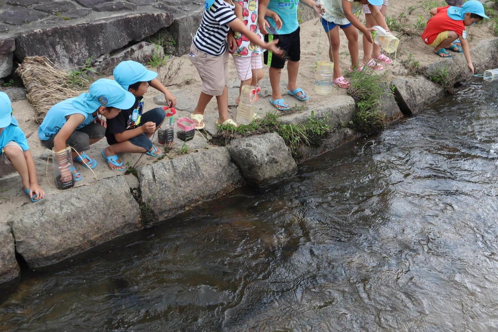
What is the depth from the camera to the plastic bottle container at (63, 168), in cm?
364.3
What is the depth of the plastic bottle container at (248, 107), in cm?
459.4
